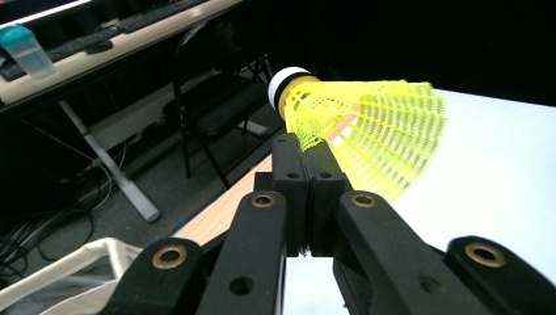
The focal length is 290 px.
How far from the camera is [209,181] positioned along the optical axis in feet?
4.923

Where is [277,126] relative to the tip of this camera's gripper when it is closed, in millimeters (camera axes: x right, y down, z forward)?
(-14, -189, 1611)

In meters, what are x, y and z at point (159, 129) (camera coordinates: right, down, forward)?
(-0.856, -0.205, 2.048)

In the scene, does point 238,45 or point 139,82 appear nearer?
point 238,45

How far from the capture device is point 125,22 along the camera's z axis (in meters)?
1.338

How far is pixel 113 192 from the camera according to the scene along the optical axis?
1.612 m

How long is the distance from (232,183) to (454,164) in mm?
1150

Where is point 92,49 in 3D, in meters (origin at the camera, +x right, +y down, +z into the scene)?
(-0.670, -0.391, 1.019)

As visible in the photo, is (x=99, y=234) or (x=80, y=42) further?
(x=99, y=234)

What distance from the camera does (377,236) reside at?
6.2 cm

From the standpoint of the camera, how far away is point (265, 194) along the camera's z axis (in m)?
0.079

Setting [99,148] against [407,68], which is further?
[99,148]

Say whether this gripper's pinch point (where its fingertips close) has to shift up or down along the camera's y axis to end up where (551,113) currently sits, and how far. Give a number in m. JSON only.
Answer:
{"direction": "up", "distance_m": 0.069}

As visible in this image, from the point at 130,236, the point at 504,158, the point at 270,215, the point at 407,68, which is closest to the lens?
the point at 270,215

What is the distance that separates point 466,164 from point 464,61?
2.551 ft

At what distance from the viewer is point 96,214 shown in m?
1.497

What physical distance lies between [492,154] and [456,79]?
0.772 m

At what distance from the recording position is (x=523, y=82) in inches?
33.93

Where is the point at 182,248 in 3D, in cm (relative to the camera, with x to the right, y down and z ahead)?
(-2.1, 2.0, 6.2)

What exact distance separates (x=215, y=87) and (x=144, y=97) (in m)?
0.583

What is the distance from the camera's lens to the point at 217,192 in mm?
1431

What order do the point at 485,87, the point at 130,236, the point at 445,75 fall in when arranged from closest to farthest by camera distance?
1. the point at 485,87
2. the point at 445,75
3. the point at 130,236

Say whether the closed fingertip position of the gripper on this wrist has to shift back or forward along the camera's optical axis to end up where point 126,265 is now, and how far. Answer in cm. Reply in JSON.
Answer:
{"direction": "forward", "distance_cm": 2.4}

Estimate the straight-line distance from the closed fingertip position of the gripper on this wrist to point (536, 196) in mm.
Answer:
374

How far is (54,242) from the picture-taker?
140.9cm

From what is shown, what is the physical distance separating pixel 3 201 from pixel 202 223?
58.70 inches

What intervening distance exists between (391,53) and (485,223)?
3.380ft
